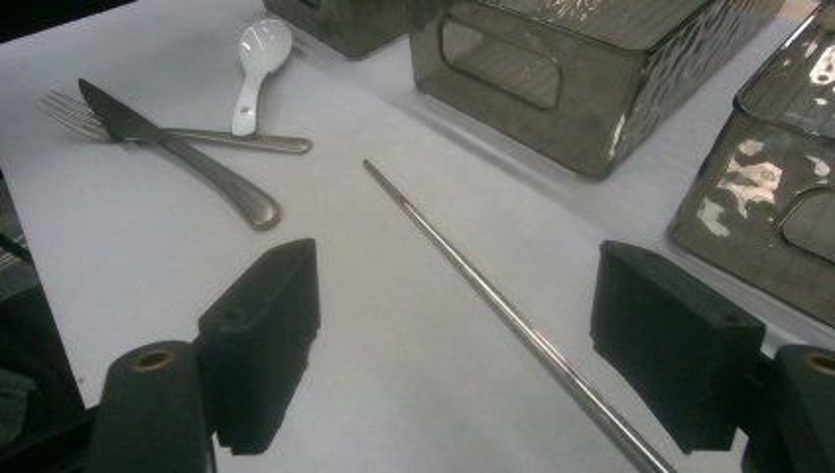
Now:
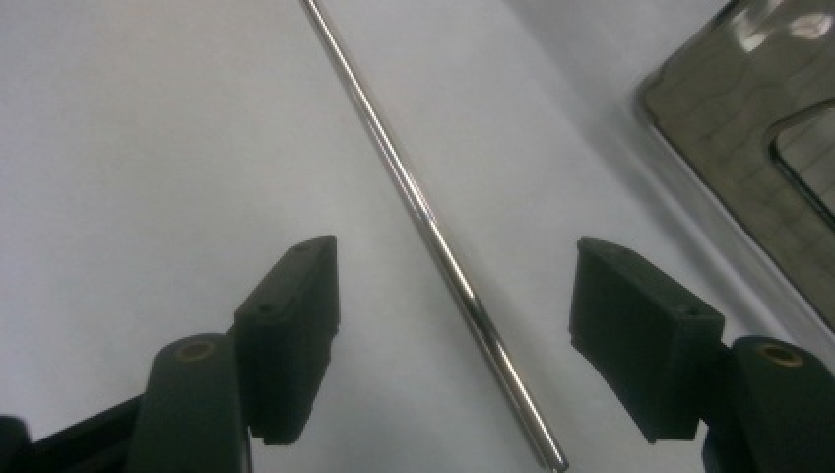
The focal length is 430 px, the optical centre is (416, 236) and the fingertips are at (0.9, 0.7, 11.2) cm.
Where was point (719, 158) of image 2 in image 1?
[754, 267]
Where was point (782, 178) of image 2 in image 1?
[817, 265]
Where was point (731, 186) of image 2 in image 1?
[774, 283]
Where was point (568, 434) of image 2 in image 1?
out of view
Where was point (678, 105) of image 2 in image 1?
[702, 234]
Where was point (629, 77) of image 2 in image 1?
[656, 228]
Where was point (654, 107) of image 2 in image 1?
[684, 242]
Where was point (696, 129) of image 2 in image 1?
[724, 249]
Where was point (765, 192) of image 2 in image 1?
[805, 282]
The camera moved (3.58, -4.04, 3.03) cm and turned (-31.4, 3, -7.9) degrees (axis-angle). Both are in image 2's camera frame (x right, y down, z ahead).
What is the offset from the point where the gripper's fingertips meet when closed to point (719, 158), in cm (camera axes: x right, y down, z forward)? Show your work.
In image 1: (754, 267)
Lens distortion: small
Corrected for the turn = (754, 267) rotated by (31.4, -3, 7.9) degrees = (755, 70)
Shift in y = 70 - 158 = -88 px
Pixels from centre = 70 - 236 = -166 px
Depth = (focal length * move down - pixels from centre * move ahead) / shift = (430 * (-4.04) - (-166) * 3.03) / (-88) = (-1737.2 - (-502.98)) / (-88) = -1234.22 / (-88) = 14.0 cm
Right of the camera ≈ 10.0 cm
Down from the camera ≈ -2.6 cm
From the fingertips = (right, down, depth) - fingertips = (10.0, -2.6, 14.0) - (0.9, 0.7, 11.2) = (9.1, -3.3, 2.8) cm
Is that point where the fingertips would close? no
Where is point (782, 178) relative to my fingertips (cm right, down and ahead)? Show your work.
In image 1: (817, 265)
Lens distortion: small
Corrected for the turn = (817, 265) rotated by (31.4, -3, 7.9) degrees = (816, 77)
Shift in y = 77 - 178 = -101 px
Pixels from centre = 77 - 236 = -159 px
Depth = (focal length * move down - pixels from centre * move ahead) / shift = (430 * (-4.04) - (-159) * 3.03) / (-101) = (-1737.2 - (-481.77)) / (-101) = -1255.43 / (-101) = 12.4 cm
Right of the camera ≈ 10.7 cm
Down from the camera ≈ -1.7 cm
From the fingertips = (right, down, depth) - fingertips = (10.7, -1.7, 12.4) - (0.9, 0.7, 11.2) = (9.8, -2.4, 1.2) cm
Is that point where the fingertips would close? no
